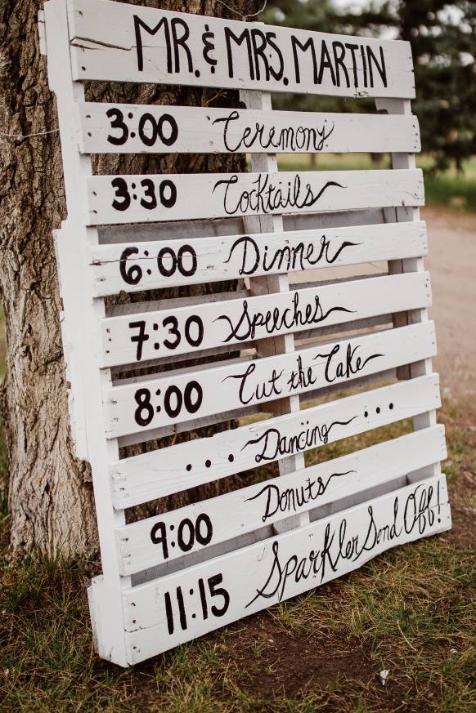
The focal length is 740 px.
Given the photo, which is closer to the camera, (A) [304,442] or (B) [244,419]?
(A) [304,442]

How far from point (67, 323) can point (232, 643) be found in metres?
1.31

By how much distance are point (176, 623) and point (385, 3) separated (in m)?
15.5

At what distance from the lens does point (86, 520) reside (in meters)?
3.04

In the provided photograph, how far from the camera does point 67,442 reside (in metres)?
3.03

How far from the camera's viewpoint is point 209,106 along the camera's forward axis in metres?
2.97

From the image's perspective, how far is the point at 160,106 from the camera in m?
2.55

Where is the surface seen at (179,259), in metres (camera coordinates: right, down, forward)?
(-0.21, -0.34, 2.60)

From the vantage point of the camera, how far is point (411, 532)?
134 inches

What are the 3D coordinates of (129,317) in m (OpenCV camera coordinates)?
(-0.36, -0.13, 2.49)

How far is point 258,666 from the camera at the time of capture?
2.65 metres

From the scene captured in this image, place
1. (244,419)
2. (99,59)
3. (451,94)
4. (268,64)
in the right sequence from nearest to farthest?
(99,59) → (268,64) → (244,419) → (451,94)

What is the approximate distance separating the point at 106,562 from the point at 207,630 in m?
0.49

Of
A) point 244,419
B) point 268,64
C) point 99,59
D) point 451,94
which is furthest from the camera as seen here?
point 451,94

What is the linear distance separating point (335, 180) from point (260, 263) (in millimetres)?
569

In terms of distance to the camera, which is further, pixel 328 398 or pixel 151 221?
pixel 328 398

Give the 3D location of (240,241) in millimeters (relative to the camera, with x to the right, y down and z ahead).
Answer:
(8, -433, 2762)

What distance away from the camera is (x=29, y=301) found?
3031 mm

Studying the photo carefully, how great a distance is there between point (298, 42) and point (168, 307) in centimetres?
123

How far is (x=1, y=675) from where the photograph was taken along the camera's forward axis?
2593 millimetres

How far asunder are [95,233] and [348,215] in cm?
126

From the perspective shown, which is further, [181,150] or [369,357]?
[369,357]

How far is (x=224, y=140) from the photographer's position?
2.74 m
